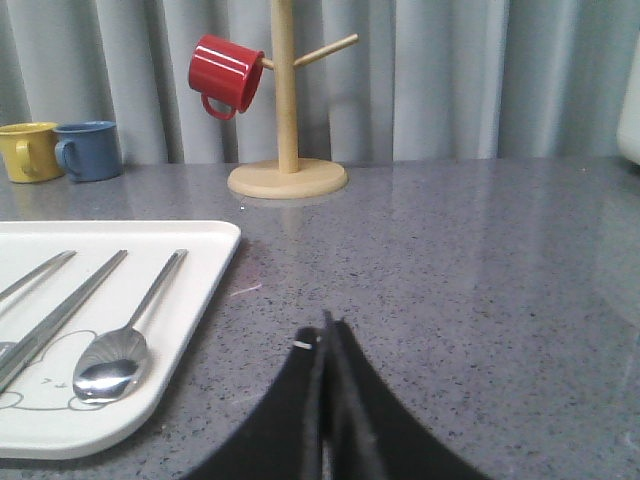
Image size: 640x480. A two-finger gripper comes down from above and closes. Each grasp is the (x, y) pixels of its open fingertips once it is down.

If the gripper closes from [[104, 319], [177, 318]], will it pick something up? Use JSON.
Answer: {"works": true}

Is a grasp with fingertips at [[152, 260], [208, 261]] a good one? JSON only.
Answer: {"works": false, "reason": "off_balance"}

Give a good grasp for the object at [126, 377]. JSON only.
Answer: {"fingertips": [[125, 309], [167, 308]]}

